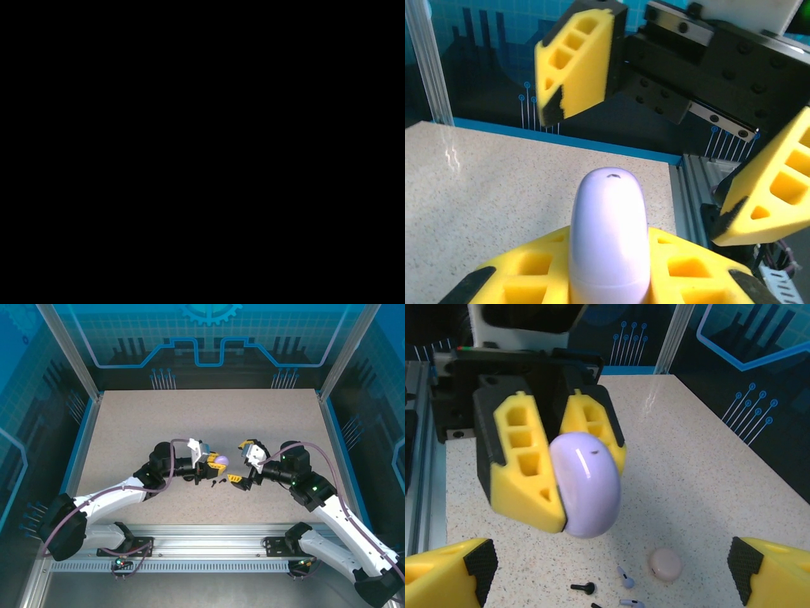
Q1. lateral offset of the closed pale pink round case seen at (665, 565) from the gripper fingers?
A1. Right: 8 cm.

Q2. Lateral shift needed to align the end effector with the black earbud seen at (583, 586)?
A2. Left: 4 cm.

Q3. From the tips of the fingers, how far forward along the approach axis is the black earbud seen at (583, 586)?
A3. Roughly 15 cm.

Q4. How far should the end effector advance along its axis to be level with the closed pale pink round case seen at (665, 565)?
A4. Roughly 19 cm.

